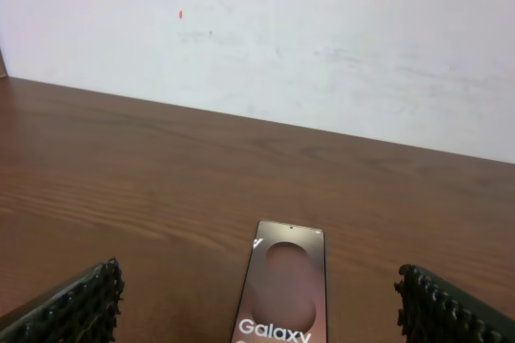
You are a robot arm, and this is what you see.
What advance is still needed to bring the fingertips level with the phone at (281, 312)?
0.113m.

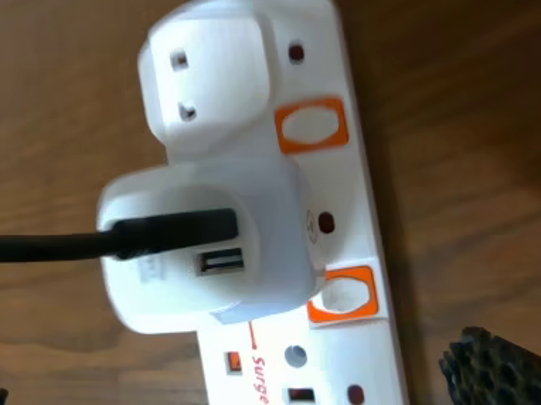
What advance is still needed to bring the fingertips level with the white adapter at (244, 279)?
0.031m.

